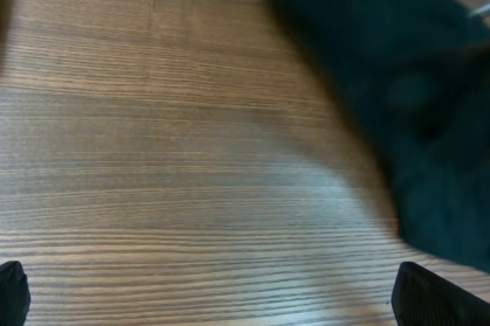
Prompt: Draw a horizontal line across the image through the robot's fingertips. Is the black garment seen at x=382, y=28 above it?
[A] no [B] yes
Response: B

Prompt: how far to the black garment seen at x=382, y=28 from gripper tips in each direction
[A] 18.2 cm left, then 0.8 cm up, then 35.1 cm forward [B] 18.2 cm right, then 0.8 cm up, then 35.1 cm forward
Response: B

